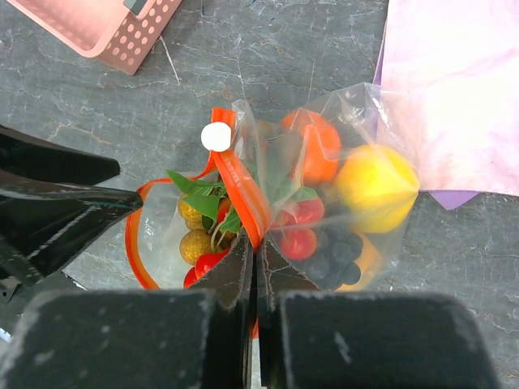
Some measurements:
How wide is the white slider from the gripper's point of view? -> 1.5 cm
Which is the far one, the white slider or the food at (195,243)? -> The food, by depth.
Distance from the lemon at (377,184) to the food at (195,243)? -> Approximately 15.7 cm.
